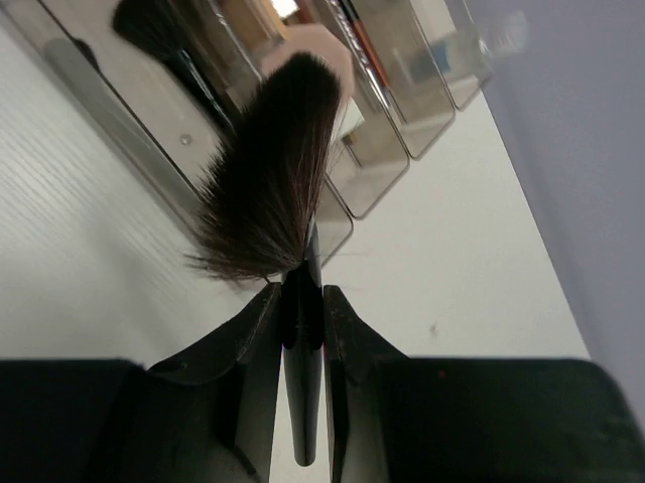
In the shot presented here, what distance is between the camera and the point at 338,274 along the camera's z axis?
0.35m

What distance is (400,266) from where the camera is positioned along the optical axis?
39.8 cm

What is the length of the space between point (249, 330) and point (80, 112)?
211 millimetres

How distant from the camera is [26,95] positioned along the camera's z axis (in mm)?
218

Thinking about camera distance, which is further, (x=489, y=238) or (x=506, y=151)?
(x=506, y=151)

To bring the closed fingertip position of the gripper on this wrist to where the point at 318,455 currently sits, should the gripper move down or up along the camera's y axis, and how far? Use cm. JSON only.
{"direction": "down", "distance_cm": 16.0}

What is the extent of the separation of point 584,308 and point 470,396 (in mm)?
780

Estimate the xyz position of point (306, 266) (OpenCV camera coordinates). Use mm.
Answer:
(-4, 6, 128)

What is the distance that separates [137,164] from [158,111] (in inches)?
1.56

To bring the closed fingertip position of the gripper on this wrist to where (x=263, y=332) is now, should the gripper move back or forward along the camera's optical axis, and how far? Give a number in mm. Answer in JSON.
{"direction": "back", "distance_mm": 53}

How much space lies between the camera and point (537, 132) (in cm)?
51.4

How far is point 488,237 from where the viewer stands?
49.6 cm

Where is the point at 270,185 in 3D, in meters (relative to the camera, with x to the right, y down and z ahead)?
(-0.014, -0.019, 0.117)

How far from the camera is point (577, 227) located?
1.868 feet

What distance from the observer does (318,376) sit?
0.464 ft

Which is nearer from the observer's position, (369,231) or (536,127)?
(369,231)

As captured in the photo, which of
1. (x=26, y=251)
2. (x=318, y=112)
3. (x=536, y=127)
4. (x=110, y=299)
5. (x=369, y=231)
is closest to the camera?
(x=318, y=112)

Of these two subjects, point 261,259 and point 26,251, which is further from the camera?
point 26,251

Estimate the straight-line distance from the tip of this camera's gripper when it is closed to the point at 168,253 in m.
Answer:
0.15

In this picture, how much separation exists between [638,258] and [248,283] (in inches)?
21.88

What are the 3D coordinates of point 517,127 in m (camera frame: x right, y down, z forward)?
(0.268, -0.162, 0.525)

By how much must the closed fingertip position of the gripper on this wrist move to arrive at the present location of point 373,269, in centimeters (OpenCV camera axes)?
(5.8, 0.3, 22.6)

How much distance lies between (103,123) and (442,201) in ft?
1.11

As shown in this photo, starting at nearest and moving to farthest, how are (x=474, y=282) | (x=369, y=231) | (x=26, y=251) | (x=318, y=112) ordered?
(x=318, y=112) → (x=26, y=251) → (x=369, y=231) → (x=474, y=282)

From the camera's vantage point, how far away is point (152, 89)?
0.846 feet

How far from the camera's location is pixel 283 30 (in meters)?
0.23

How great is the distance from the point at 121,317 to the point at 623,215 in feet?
1.97
